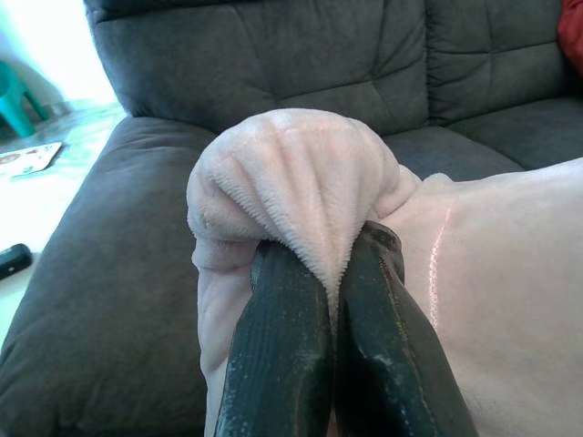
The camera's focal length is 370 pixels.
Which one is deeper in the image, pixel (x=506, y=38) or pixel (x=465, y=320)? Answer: pixel (x=506, y=38)
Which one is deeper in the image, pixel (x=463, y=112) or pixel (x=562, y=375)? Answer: pixel (x=463, y=112)
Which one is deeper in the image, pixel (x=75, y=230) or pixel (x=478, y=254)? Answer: pixel (x=75, y=230)
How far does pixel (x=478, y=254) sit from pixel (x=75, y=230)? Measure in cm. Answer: 43.9
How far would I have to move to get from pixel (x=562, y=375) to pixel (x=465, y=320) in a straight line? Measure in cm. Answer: 2.3
